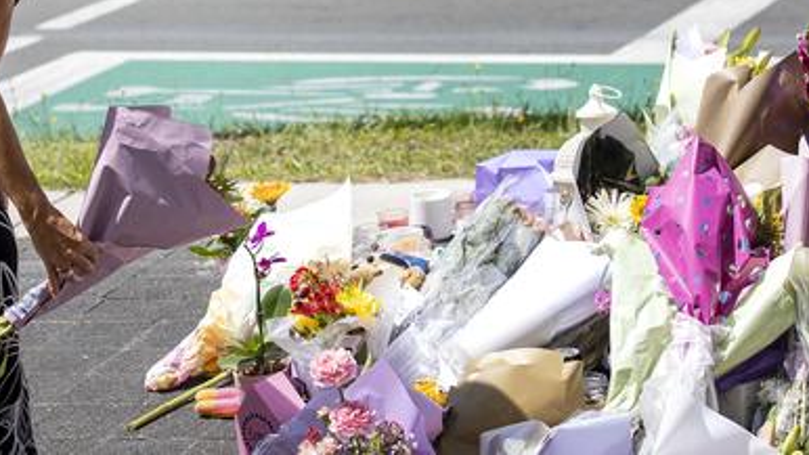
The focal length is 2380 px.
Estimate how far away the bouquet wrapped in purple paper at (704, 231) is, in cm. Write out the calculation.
Opposite edges: (693, 137), (711, 324)
Actual size ≈ 38.0 cm
Size in pixels = √((711 − 693)² + (324 − 137)²) = 188 px
Distance from the camera = focal length × actual size ÷ size in pixels = 2380 × 38.0 ÷ 188 = 481.1 cm
